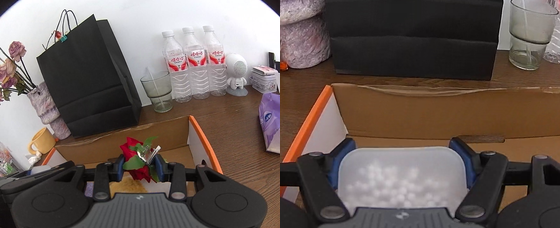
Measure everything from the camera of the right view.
the surface at x=423, y=92 depth value = 23 cm
closer: the surface at x=517, y=145 or the surface at x=359, y=70 = The surface at x=517, y=145
the surface at x=344, y=147 distance from lens = 12 cm
the surface at x=365, y=14 z-depth = 31 cm
farther from lens, the surface at x=409, y=122 or the surface at x=475, y=54 = The surface at x=475, y=54
